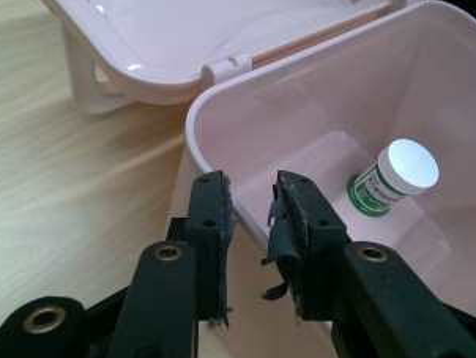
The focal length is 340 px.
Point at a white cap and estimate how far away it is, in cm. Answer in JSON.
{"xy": [407, 163], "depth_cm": 23.8}
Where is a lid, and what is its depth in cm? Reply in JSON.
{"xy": [152, 37], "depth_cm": 18.6}
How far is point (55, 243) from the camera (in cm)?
20.8
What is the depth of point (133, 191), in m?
0.238
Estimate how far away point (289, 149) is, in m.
0.271
